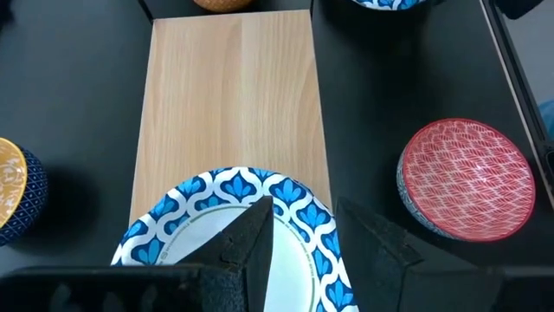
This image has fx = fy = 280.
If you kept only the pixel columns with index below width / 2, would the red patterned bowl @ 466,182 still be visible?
No.
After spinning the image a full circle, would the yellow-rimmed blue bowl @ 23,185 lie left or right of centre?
Left.
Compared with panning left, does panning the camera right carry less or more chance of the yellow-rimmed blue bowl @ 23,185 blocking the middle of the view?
Less.
